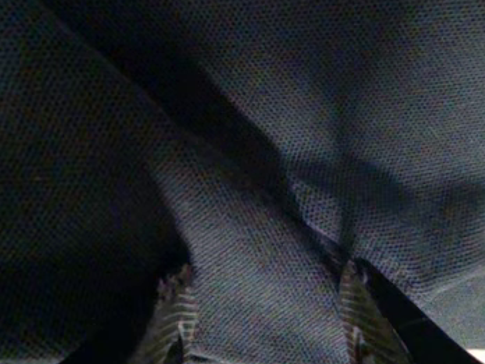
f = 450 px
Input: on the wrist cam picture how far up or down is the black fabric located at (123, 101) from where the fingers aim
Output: The vertical component of the black fabric located at (123, 101)'s offset from the gripper axis, in the wrist image, is 1.6 inches up.
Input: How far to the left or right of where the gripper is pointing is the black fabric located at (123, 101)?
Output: Centering the tool tip on the black fabric located at (123, 101) calls for a sideways translation of 1.0 inches to the left.
